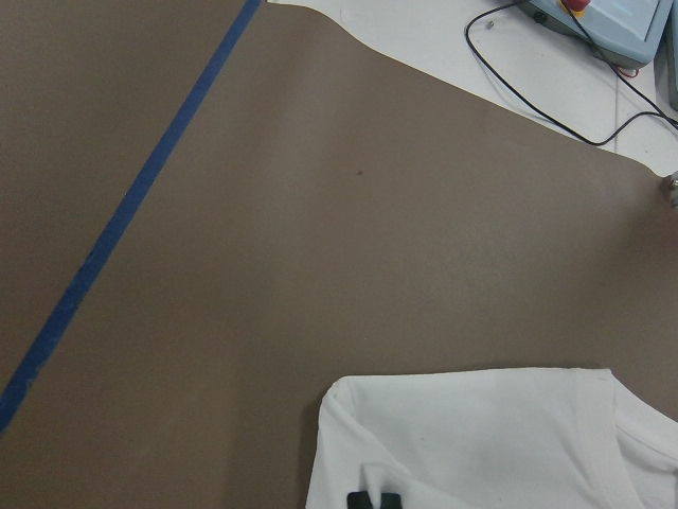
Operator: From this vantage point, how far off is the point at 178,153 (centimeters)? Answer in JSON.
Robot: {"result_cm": 31}
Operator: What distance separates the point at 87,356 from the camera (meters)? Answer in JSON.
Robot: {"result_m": 0.25}
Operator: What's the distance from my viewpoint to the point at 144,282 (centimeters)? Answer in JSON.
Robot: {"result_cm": 27}
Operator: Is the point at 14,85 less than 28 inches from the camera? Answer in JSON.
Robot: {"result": true}
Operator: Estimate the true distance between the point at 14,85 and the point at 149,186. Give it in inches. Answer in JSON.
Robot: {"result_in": 4}
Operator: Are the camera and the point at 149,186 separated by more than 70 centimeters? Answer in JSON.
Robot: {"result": false}
